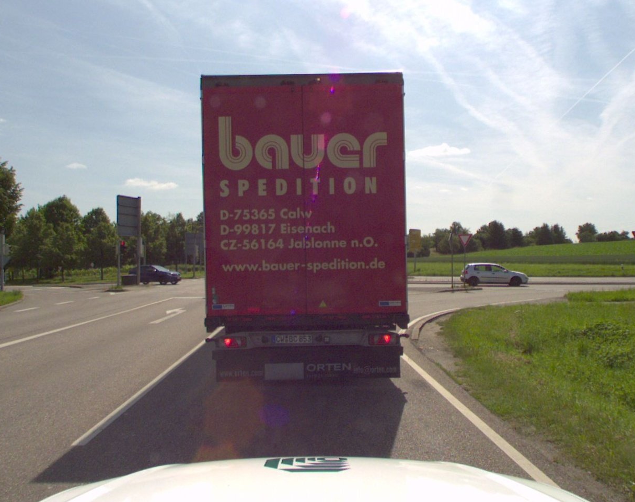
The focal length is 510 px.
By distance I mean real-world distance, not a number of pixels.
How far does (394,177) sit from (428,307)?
1292 cm

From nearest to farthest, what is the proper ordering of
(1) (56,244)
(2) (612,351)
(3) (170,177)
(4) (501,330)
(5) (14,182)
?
1. (3) (170,177)
2. (2) (612,351)
3. (4) (501,330)
4. (5) (14,182)
5. (1) (56,244)

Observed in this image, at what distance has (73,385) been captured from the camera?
21.0ft

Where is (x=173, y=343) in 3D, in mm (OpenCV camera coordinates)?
(-2879, 1817, 9899)

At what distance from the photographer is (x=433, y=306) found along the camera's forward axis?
18691mm

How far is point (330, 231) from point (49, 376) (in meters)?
4.44

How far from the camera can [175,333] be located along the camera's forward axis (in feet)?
37.4

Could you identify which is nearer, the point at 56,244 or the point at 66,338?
the point at 66,338

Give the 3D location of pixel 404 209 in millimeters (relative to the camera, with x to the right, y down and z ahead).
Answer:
(1112, -529, 6688)

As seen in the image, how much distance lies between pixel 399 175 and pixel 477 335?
6.04 m

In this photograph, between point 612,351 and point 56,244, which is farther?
point 56,244

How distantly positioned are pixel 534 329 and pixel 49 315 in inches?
566

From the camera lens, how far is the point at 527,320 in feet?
45.7

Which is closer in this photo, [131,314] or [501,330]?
[501,330]

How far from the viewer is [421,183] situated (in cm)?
641

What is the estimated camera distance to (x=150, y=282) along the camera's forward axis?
38.2 meters

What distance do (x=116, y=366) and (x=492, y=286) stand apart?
28.4 metres

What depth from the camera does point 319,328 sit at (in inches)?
338

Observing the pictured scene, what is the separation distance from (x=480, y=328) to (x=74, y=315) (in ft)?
40.0

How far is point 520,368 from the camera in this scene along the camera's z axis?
7527mm

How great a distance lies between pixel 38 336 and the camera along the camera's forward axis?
11.1 meters

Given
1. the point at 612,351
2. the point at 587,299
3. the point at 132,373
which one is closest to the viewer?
the point at 132,373

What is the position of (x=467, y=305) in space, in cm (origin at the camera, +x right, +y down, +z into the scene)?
(580, 212, 2005)
